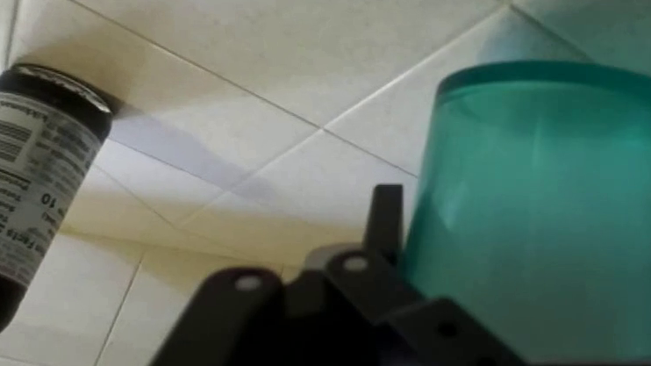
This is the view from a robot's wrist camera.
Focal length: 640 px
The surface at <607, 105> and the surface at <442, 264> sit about 5.3 cm from each other.
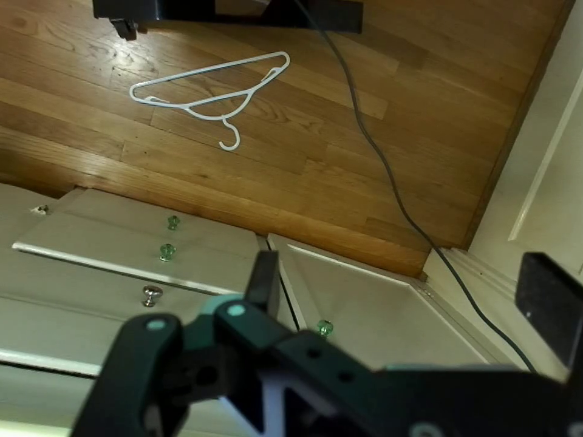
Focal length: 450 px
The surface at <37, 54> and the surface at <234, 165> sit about 54.2 cm from each other.
